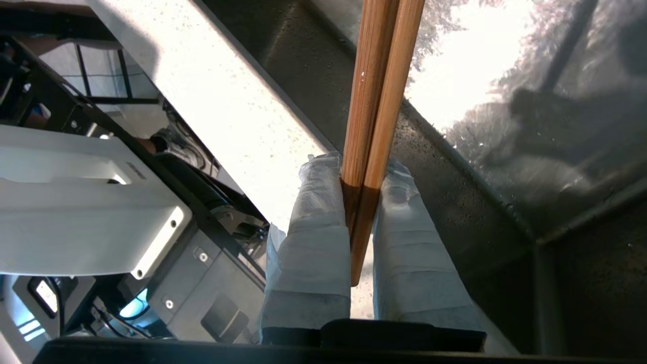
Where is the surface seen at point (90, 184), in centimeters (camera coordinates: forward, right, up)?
(37.5, -26.8, -0.1)

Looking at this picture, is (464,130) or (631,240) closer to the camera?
(631,240)

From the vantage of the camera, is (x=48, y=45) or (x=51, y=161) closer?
(x=51, y=161)

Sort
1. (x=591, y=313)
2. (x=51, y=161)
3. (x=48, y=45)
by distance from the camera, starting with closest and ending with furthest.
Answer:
(x=591, y=313), (x=51, y=161), (x=48, y=45)

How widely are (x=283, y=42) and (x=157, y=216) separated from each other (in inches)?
11.69

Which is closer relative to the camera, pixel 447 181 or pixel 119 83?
pixel 447 181

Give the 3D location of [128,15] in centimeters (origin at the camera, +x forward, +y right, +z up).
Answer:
(33.3, -20.0, 17.3)

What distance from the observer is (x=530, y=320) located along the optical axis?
293 millimetres

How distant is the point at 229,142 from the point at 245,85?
5.8 cm

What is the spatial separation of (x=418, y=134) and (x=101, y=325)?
21.02 inches

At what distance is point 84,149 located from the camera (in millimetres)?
428

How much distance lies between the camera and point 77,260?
371mm

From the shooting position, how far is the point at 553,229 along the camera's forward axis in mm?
392

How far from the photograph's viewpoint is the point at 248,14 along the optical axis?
39.2cm

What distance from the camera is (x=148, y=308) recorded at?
0.484 meters

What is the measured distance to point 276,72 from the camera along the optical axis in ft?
1.523

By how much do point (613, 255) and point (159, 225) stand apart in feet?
1.704

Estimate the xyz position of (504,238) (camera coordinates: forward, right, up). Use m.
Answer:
(0.408, 0.230, -0.070)

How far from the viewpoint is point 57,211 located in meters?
0.316

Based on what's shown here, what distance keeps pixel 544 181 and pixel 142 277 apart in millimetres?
545

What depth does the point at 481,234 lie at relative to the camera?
1.349ft

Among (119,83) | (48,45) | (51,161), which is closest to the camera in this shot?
(51,161)

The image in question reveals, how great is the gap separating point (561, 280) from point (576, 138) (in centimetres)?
15.4
